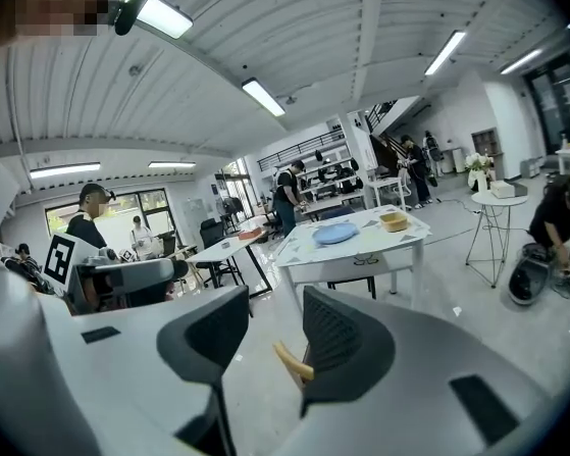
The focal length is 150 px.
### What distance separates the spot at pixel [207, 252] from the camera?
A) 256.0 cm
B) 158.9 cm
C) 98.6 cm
B)

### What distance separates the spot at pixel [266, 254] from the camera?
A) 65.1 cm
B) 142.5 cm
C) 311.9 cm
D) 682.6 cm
C)

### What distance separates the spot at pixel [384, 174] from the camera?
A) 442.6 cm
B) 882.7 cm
A)

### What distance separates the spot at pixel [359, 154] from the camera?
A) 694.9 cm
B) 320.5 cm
B)

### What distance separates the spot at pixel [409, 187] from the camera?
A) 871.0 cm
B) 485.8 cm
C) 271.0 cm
C)

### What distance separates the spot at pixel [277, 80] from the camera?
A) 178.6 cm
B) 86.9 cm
A)

